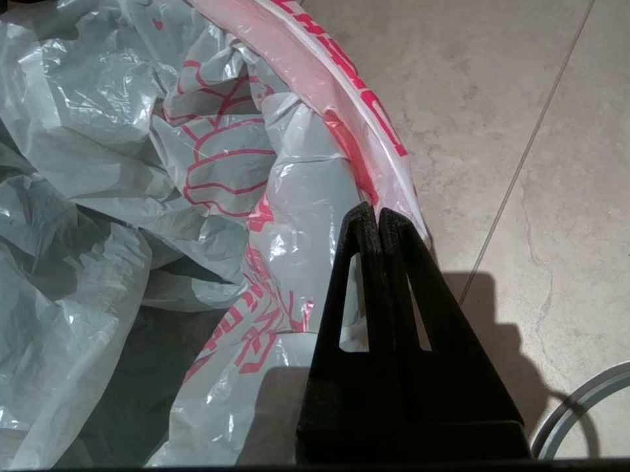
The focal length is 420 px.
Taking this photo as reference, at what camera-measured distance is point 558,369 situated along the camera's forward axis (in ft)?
1.095

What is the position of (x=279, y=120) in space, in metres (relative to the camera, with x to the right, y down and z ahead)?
(-0.011, -0.039, 0.145)

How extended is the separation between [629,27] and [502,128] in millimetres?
150

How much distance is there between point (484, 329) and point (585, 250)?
4.29 inches

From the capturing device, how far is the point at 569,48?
1.268 feet

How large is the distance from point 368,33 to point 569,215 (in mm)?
285

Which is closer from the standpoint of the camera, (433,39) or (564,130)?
(564,130)

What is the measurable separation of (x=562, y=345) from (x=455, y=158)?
0.624 ft

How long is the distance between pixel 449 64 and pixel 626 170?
0.194 m

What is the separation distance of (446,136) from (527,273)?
15.1 cm

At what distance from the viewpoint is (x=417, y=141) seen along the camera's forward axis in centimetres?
41.8

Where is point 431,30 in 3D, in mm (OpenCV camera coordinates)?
(124, -218, 439)

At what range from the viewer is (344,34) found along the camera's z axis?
47.4 centimetres

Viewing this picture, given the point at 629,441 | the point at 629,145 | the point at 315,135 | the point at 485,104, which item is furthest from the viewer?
the point at 485,104

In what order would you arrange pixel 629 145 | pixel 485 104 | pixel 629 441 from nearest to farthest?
pixel 629 441, pixel 629 145, pixel 485 104

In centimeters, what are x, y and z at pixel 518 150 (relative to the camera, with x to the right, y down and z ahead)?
(19.1, -8.0, 38.2)

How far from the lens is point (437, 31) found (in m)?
0.437

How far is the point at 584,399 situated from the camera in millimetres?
322

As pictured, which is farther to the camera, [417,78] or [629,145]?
[417,78]

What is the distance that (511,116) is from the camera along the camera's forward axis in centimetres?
39.1

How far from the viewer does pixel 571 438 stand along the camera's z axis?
32.1 centimetres

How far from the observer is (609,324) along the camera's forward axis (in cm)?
32.8

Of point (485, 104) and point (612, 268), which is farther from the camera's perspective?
point (485, 104)
